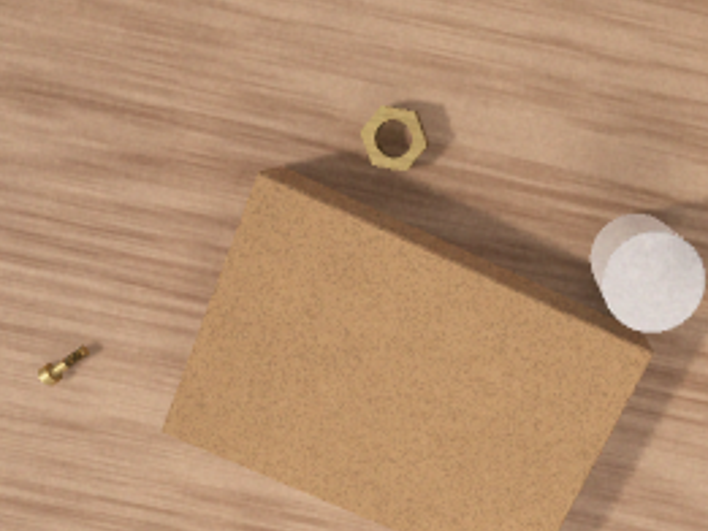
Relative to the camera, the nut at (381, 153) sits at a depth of 29 cm.
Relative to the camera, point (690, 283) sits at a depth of 25 cm.
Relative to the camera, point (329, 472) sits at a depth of 30 cm.
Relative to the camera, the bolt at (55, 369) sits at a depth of 33 cm.
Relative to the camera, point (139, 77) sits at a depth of 31 cm.
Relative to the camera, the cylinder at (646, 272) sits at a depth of 25 cm.
